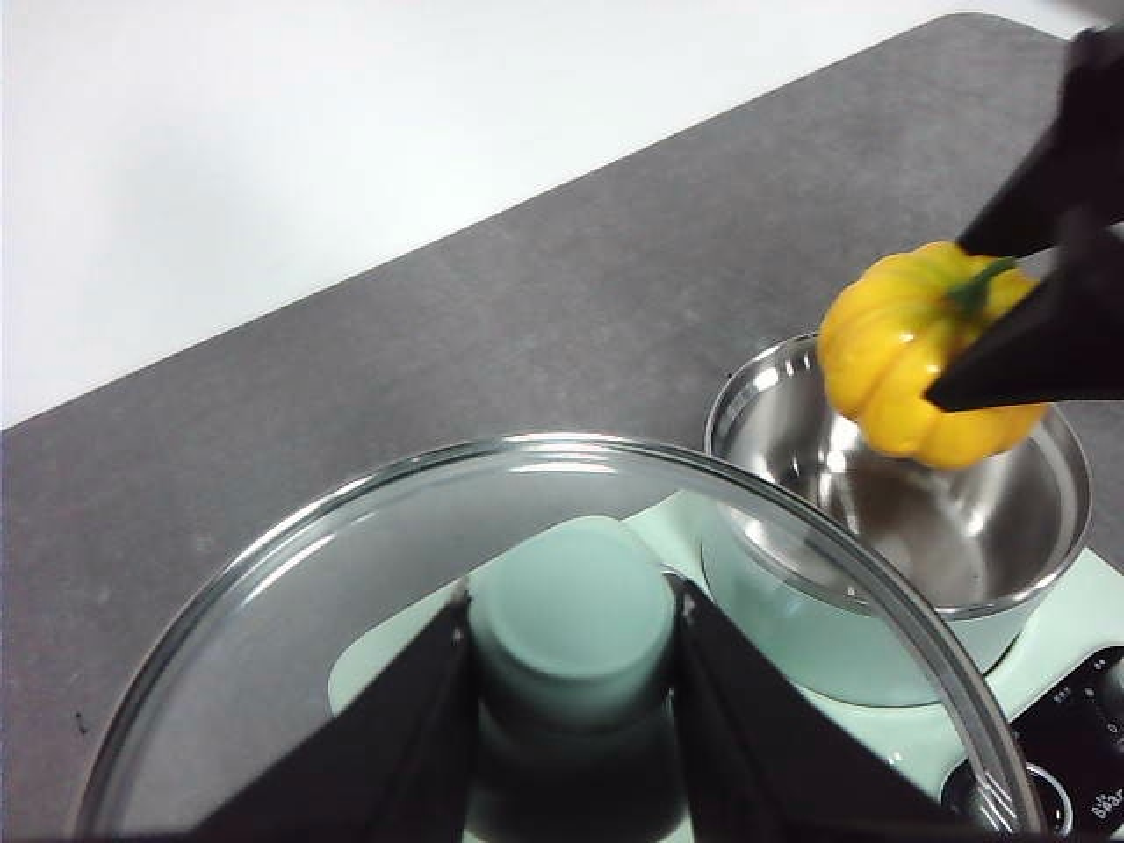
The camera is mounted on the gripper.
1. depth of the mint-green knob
I'd say 4.1 inches.
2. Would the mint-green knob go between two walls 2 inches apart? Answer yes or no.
Yes.
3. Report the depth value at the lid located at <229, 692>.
It's roughly 6.1 inches from the lens.
